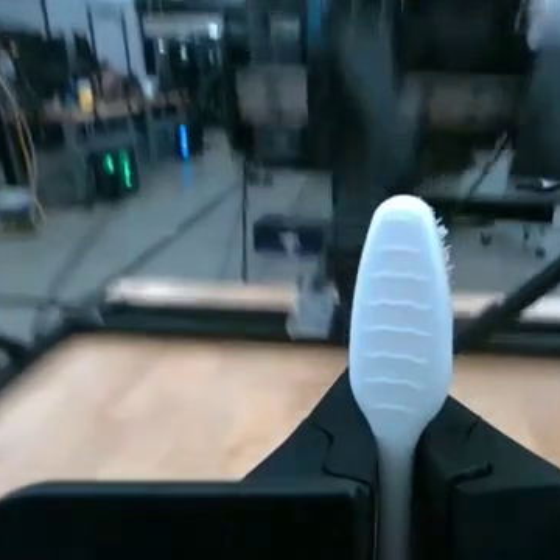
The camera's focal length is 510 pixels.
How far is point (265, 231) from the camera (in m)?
3.260
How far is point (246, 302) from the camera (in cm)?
69.7
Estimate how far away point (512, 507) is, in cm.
4.5
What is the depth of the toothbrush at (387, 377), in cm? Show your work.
Real span ≈ 1.5 cm
Edges: (350, 377), (451, 377)
Span in the image = 451 - 350 = 101 px
Distance from the camera = focal length * real span / span in the image = 510 * 1.5 / 101 = 7.6 cm
